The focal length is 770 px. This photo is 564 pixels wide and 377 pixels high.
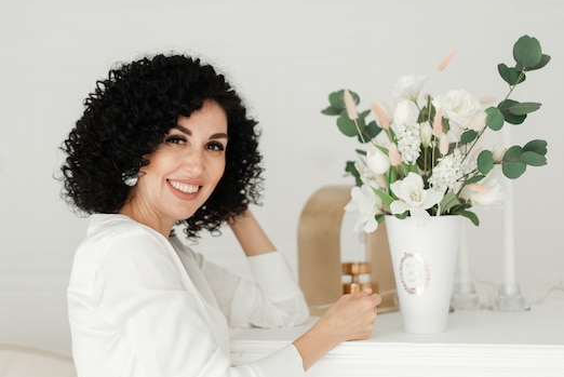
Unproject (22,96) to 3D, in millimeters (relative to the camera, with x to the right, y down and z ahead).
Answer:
(-1229, -435, 3638)

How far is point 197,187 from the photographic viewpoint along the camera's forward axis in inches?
66.2

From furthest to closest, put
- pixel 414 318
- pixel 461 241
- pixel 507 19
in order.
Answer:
pixel 507 19 > pixel 461 241 > pixel 414 318

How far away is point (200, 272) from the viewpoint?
1792 mm

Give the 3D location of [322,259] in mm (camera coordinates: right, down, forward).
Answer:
(107, 189, 2045)

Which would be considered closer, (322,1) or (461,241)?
(461,241)

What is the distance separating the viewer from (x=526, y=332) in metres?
1.62

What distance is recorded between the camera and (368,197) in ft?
5.47

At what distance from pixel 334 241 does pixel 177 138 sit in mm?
555

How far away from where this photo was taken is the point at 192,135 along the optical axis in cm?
166

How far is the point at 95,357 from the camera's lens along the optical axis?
1.50m

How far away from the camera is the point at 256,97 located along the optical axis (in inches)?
133

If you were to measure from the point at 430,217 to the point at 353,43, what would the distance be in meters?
1.84

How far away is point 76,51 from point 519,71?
247 cm

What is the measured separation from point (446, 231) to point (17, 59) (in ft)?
8.79

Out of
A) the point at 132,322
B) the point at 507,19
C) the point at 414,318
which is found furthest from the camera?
the point at 507,19

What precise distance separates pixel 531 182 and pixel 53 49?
222 centimetres

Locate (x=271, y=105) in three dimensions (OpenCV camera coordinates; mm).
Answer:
(-45, -363, 3372)

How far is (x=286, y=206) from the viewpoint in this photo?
338cm

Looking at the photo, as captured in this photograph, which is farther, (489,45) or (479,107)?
(489,45)

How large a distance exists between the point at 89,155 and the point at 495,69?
1.99 meters

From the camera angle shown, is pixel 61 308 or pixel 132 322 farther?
pixel 61 308

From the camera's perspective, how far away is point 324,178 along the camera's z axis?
3.35 metres
